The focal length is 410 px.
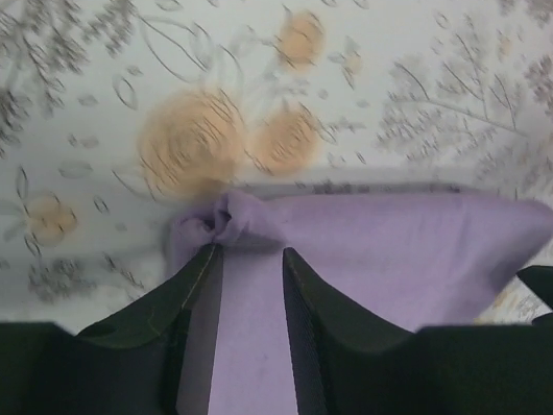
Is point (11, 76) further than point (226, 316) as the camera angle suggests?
No

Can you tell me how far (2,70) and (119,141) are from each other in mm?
36

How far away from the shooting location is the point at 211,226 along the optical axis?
152 millimetres

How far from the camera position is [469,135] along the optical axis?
247mm

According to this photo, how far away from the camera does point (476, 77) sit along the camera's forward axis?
0.226 m

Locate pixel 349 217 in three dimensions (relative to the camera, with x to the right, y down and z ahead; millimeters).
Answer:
(32, 4, 184)

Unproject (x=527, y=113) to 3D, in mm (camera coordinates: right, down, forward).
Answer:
(167, -63, 280)

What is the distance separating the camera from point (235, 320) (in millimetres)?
171

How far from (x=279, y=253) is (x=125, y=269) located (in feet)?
0.198

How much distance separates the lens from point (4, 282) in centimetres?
12.0

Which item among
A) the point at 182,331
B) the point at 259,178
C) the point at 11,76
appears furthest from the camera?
the point at 259,178

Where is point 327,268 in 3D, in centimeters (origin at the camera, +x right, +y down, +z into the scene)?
(2.3, 2.8, 19.1)

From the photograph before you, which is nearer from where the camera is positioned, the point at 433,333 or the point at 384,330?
the point at 433,333

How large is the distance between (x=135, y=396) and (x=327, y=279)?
0.149 m

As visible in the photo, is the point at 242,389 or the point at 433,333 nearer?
the point at 433,333

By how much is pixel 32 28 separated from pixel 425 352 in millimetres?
114

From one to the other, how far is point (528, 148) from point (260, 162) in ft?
0.784

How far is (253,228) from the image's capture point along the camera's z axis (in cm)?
15.2

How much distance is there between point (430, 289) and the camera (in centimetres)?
24.8

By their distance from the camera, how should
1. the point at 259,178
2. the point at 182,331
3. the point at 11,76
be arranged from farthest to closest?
the point at 259,178 → the point at 11,76 → the point at 182,331

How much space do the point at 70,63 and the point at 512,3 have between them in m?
0.221

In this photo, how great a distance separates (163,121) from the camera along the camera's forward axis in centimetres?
13.0

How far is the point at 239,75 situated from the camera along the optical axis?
140 mm
